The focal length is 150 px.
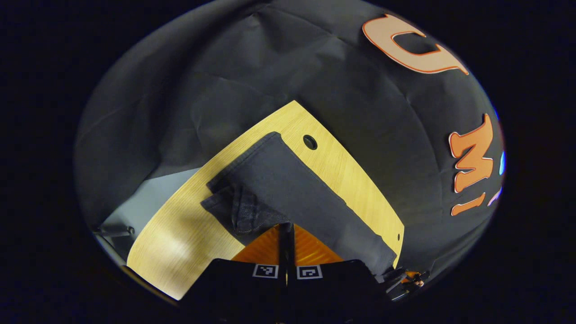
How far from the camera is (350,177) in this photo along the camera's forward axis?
520 millimetres

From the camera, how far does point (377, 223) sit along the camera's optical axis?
1.674 ft

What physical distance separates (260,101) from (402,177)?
2.511 ft

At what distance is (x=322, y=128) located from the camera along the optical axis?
0.57 m

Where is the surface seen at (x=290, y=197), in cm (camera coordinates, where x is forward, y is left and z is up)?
(31.0, -0.5, -8.2)

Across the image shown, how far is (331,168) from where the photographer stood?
0.47 meters

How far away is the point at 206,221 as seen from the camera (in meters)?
0.19

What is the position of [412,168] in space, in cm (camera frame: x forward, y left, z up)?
(44.6, -53.1, -1.6)

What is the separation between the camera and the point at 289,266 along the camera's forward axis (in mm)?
68

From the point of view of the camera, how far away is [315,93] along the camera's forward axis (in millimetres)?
486

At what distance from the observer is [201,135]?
0.62 meters

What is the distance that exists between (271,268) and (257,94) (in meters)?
0.64

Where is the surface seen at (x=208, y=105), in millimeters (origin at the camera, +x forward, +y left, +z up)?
(494, 337, 289)

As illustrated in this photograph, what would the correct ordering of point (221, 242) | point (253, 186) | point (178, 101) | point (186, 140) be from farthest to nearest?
point (186, 140) > point (178, 101) > point (253, 186) > point (221, 242)

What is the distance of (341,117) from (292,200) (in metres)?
0.41

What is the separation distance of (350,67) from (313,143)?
13.16 inches

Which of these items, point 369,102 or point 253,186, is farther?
point 369,102

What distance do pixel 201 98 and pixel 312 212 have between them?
0.61 m

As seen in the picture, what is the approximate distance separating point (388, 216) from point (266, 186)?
751mm

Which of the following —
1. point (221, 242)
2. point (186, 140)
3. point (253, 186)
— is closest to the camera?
point (221, 242)

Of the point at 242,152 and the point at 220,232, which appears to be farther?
the point at 242,152

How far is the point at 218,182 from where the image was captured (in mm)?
231

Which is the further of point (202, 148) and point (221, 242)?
point (202, 148)
